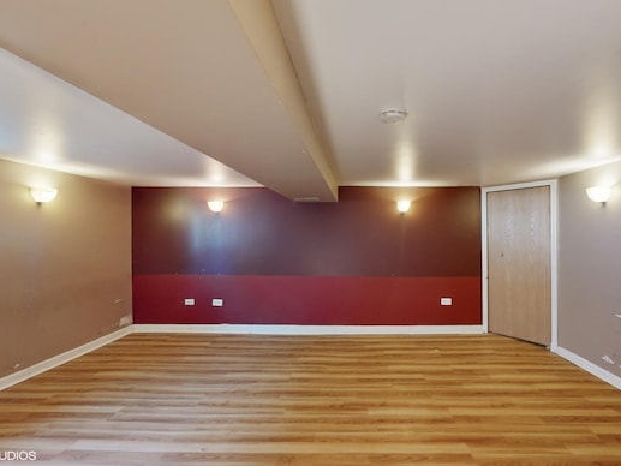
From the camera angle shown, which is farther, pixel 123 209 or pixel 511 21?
pixel 123 209

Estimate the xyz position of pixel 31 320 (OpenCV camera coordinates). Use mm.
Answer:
(-2970, 932, 3826)

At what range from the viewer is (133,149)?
10.0ft

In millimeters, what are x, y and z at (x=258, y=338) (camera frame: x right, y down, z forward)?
(-746, 1540, 5126)

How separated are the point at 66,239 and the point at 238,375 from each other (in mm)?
2646

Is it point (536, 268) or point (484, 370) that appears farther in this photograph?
point (536, 268)

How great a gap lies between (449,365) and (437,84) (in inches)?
131

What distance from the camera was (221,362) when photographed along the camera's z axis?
164 inches

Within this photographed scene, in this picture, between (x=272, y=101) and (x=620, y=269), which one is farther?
(x=620, y=269)

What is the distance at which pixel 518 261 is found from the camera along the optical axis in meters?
4.73

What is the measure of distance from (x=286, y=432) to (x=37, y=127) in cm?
282

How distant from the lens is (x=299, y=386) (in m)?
3.47

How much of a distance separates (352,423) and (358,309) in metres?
2.59

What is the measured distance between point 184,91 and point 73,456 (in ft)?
8.50

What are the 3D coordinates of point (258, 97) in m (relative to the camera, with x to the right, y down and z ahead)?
(-0.21, -0.54, 1.41)

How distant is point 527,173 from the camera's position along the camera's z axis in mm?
4011

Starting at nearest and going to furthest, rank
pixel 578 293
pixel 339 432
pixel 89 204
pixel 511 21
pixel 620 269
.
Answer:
pixel 511 21
pixel 339 432
pixel 620 269
pixel 578 293
pixel 89 204

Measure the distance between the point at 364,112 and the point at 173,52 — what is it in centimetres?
124

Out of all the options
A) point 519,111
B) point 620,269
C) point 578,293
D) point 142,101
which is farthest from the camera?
point 578,293

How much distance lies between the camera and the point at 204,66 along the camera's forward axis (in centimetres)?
116

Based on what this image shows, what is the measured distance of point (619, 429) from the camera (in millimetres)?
2598

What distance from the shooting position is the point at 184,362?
4.18 m

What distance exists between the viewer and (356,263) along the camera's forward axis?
17.5 feet
